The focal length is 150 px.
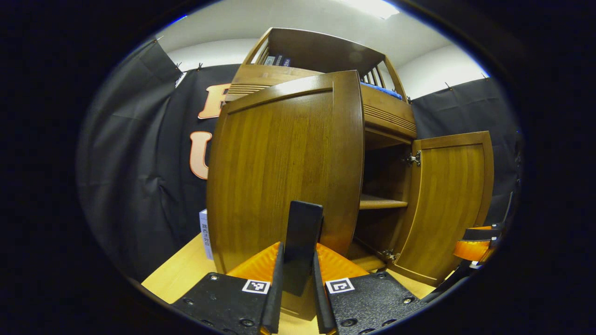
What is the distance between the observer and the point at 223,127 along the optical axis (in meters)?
0.26

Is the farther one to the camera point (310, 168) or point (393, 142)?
point (393, 142)

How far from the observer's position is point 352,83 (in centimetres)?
14.2

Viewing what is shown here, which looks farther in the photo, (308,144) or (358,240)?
(358,240)

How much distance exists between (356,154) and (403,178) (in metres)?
0.41

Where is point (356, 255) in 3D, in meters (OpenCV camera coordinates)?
(0.255, 0.418, 0.501)

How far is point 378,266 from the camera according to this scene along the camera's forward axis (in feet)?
1.19

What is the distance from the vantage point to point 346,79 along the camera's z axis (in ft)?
0.48

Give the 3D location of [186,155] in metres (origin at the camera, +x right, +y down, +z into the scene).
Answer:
(-0.704, -0.102, 0.755)

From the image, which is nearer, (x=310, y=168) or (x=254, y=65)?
(x=310, y=168)

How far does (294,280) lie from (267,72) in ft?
1.50

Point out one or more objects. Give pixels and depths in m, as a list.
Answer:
- white box (204, 232): 0.458 m

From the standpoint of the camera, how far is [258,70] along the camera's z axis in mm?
296

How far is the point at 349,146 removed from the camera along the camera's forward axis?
0.468 feet

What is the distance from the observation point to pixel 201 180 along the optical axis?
78.4 centimetres

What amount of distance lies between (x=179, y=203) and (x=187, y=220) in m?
0.15

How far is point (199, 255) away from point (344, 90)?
0.80 meters

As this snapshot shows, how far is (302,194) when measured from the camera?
16.7 cm
